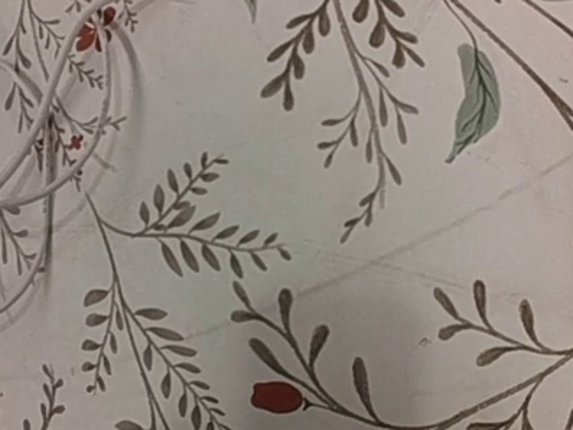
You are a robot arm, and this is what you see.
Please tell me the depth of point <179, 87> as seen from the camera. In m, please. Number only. 0.111
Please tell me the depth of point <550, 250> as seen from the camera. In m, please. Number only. 0.094
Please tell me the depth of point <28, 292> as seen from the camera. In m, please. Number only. 0.112
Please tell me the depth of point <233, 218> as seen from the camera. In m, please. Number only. 0.106
